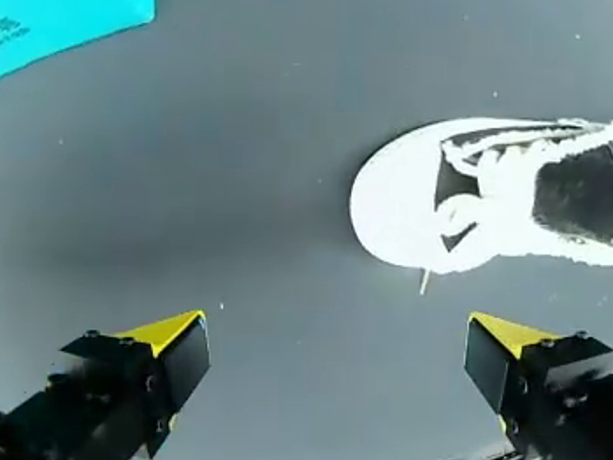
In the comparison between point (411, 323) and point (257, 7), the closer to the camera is point (257, 7).
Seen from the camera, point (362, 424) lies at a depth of twelve inches.
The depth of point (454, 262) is nine inches.
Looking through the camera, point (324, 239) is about eleven inches away.
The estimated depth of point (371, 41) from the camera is ten inches.
